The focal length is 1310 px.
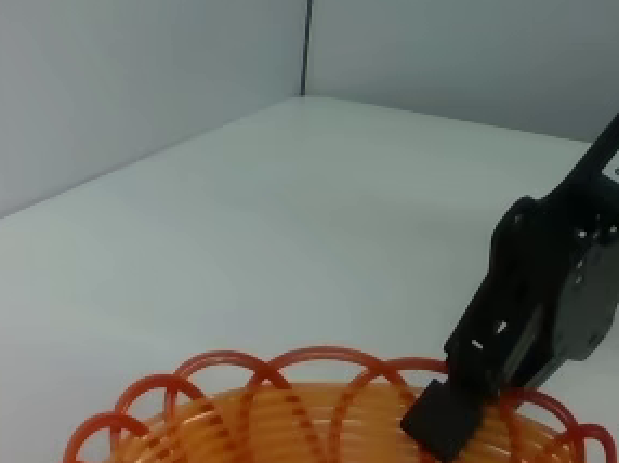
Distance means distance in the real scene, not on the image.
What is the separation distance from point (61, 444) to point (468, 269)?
9.44 inches

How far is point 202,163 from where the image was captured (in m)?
0.740

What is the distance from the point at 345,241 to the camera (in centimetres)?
63.4

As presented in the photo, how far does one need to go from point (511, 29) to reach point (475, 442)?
1.631ft

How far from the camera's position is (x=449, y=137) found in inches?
32.49

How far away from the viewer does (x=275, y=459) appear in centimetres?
39.6

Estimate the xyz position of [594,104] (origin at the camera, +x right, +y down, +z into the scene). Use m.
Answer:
(0.180, -0.081, 0.842)

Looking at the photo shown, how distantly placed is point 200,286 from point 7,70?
0.460 ft

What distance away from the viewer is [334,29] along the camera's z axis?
2.908 ft

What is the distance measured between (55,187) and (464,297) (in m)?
0.218

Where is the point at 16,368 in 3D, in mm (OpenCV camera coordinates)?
(-107, 50, 484)

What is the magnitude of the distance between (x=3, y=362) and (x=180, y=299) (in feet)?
0.299

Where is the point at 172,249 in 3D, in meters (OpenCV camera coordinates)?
(-0.063, 0.009, 0.608)

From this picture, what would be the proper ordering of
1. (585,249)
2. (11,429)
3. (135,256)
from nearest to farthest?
1. (585,249)
2. (11,429)
3. (135,256)

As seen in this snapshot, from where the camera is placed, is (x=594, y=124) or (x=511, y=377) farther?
(x=594, y=124)

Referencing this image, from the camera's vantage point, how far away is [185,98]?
2.482ft

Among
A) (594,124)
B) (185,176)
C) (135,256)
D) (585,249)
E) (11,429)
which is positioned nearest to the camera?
(585,249)

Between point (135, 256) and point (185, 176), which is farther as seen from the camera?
point (185, 176)

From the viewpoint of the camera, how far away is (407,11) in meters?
0.864

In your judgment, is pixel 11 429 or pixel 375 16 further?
pixel 375 16

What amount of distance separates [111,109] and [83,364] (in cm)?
23.1

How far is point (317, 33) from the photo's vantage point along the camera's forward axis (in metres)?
0.892

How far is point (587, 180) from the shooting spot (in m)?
0.388
